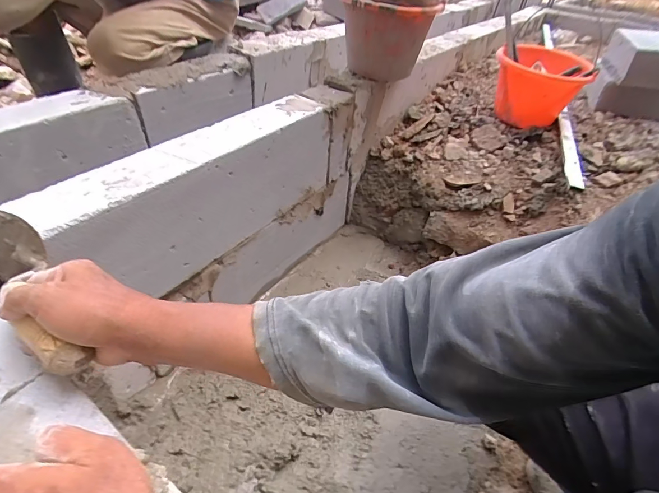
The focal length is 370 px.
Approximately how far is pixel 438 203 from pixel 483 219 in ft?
0.359

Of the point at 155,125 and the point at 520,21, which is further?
the point at 520,21

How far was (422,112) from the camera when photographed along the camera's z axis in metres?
0.995

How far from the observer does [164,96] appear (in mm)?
773

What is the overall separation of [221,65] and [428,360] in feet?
2.691

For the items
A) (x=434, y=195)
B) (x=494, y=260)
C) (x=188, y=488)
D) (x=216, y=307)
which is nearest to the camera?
(x=494, y=260)

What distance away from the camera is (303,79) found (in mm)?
1031

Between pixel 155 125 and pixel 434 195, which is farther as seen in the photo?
pixel 434 195

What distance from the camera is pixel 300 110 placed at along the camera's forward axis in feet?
2.347

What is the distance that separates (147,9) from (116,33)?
0.098 meters

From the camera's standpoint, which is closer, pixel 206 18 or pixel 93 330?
pixel 93 330

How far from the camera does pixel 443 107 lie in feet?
3.331

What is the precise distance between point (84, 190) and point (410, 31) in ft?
2.124

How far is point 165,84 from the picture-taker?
30.29 inches

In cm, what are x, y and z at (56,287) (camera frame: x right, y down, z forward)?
(-19.9, 3.0, 28.1)

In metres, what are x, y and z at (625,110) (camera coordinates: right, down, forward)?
(0.787, -0.364, 0.960)

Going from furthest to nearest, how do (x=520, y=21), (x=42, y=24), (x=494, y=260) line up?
(x=520, y=21) > (x=42, y=24) > (x=494, y=260)

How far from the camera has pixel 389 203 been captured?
0.964 meters

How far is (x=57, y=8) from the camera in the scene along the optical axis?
100.1cm

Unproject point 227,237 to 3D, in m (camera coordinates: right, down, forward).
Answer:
(-0.183, -0.018, 0.682)

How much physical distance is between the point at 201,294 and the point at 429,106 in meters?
0.771

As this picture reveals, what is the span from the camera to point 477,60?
117.8cm

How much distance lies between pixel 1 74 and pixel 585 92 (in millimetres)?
1793
